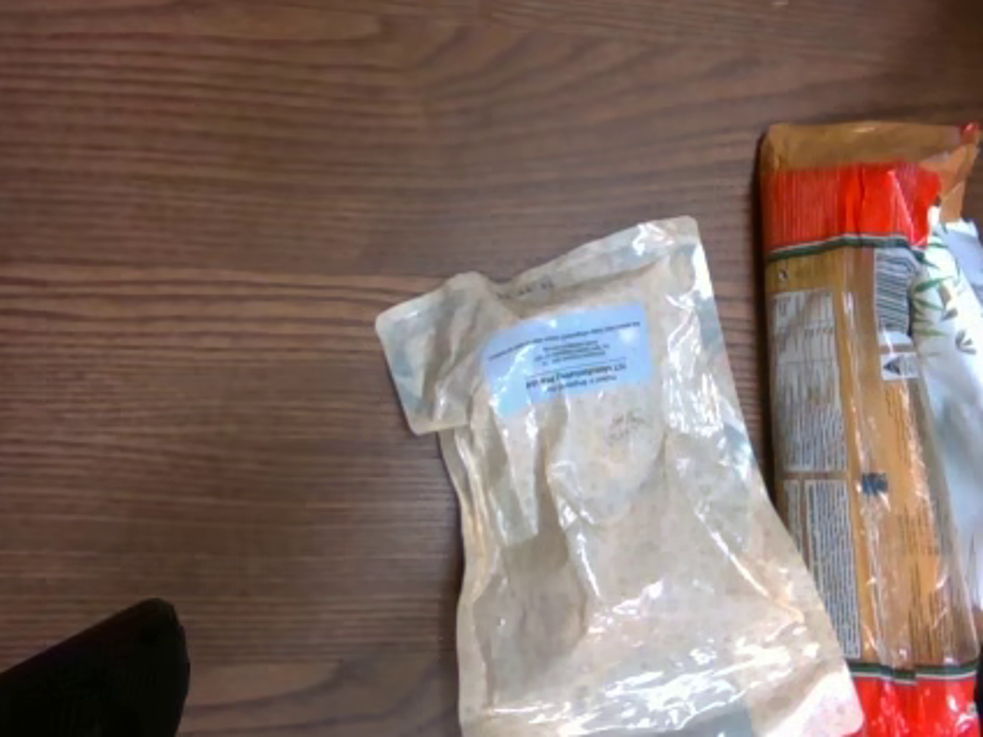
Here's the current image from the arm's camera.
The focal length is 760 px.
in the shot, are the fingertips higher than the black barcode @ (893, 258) No
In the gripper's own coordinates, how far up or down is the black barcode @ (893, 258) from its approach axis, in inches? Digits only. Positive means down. 0.8
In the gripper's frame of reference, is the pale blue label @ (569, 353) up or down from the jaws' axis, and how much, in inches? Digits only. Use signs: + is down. 2.2
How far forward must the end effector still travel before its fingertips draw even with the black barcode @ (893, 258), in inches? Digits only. 9.1
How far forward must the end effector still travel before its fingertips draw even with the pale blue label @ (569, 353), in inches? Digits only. 8.3
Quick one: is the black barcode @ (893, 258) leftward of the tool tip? No
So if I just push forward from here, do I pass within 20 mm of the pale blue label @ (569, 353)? No
